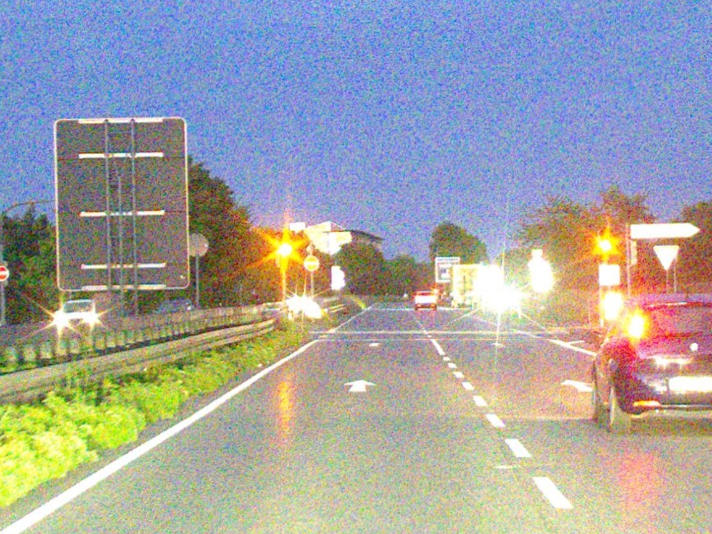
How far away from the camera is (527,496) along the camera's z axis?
20.9 meters

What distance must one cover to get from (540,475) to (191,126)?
103ft

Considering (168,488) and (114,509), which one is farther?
(168,488)

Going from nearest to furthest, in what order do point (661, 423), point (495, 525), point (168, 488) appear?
point (495, 525) → point (168, 488) → point (661, 423)

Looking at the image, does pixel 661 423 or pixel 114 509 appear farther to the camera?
pixel 661 423

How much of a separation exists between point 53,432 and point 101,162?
103 ft

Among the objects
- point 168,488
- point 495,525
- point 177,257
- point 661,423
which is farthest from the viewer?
point 177,257

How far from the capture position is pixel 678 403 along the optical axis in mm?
28403

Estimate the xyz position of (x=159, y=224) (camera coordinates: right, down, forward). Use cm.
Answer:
(-379, -80, 5393)

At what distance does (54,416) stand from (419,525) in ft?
19.8

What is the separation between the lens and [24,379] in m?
25.6

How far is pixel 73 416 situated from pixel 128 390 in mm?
5441

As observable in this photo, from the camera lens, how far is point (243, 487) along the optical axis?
2173 cm

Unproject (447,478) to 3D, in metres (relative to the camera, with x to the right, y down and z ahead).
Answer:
(0.75, 1.73, 22.96)

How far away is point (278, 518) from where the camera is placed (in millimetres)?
18846

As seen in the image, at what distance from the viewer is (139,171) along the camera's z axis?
53938 mm

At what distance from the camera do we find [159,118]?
53932 mm

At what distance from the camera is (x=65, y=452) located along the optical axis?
21770 mm

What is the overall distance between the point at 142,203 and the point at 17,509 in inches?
1372

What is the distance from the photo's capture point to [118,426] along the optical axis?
25896mm

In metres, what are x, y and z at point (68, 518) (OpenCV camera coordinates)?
(-1.94, 1.68, 18.81)

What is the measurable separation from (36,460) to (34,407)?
5.16 m
